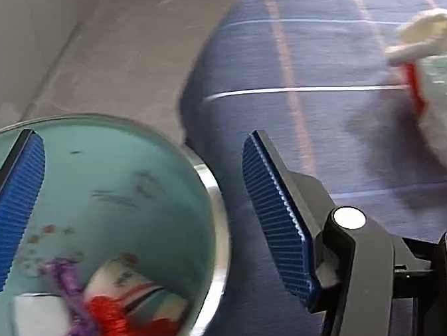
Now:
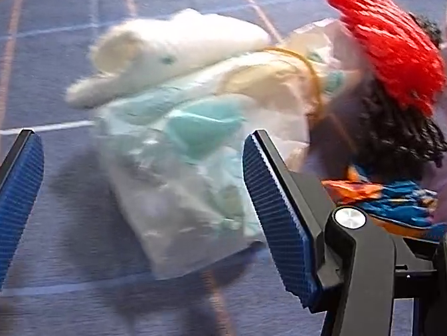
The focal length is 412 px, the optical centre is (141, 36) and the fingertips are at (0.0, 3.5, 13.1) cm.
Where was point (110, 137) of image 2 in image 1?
[431, 76]
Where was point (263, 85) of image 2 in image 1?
out of view
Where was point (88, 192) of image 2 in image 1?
[372, 132]
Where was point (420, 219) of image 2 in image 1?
out of view
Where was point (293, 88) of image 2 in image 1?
out of view
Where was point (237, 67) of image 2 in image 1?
out of view
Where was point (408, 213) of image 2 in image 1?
out of view
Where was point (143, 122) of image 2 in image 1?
[443, 72]
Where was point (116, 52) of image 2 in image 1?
[428, 26]
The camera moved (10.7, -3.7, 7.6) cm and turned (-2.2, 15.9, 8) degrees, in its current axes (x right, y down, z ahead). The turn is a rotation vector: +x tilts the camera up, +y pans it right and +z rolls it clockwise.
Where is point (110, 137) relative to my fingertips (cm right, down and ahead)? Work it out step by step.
Match in image 1: (431, 76)
Lens distortion: too large to triangulate
Depth ≈ 12.9 cm
Right of the camera = (x - centre x) × depth / focal length = (110 - 141) × 12.9 / 412 = -1.0 cm
Down from the camera = (y - centre y) × depth / focal length = (137 - 36) × 12.9 / 412 = 3.2 cm
From the fingertips = (right, down, depth) - fingertips = (-1.0, 3.2, 12.9) - (0.0, 3.5, 13.1) = (-1.0, -0.3, -0.2) cm
Between the fingers? yes
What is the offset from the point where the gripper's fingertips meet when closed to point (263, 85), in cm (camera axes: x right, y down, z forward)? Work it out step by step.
Match in image 1: out of view, so can't triangulate
Depth ≈ 15.1 cm
Right of the camera ≈ 4.6 cm
Down from the camera ≈ 1.9 cm
From the fingertips = (right, down, depth) - fingertips = (4.6, 1.9, 15.1) - (0.0, 3.5, 13.1) = (4.6, -1.6, 2.0) cm
Between the fingers? no
